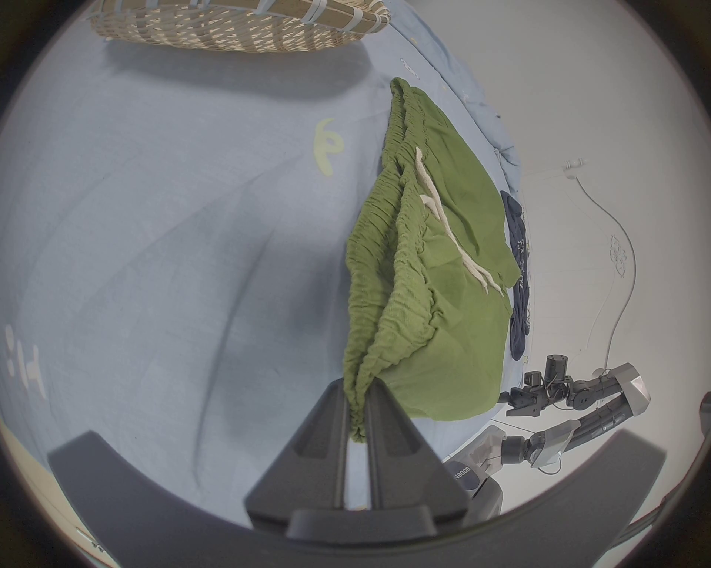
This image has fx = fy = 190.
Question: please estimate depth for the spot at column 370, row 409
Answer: Estimated at 2.6 in.

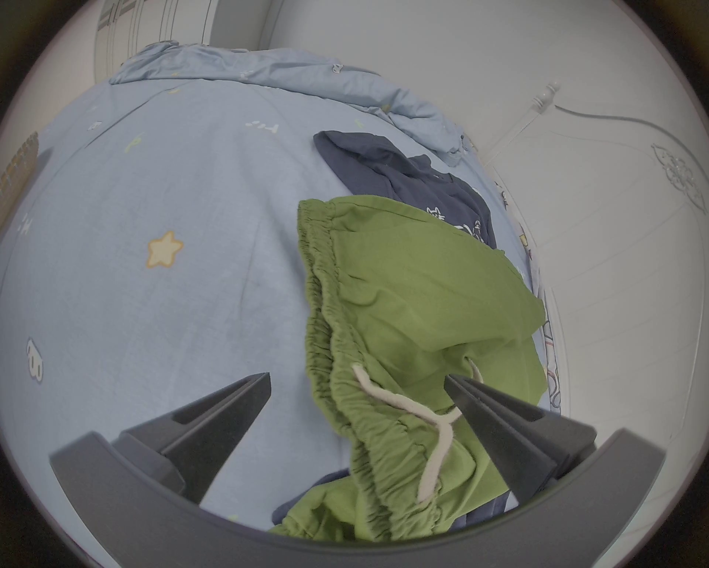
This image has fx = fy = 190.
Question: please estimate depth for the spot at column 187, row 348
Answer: Estimated at 4.0 in.

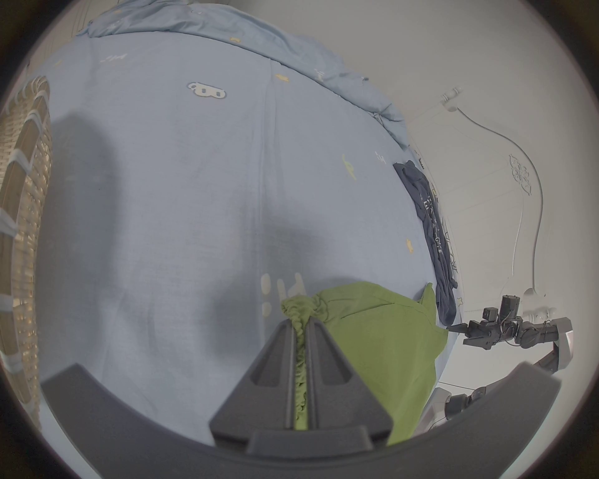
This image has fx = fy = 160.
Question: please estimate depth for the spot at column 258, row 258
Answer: Estimated at 5.0 in.

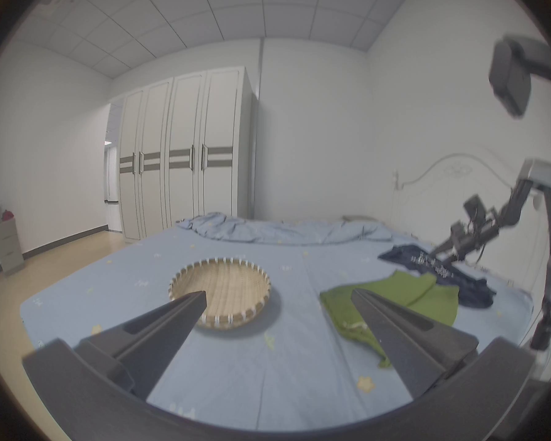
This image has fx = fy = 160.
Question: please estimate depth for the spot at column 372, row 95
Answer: Estimated at 61.6 in.

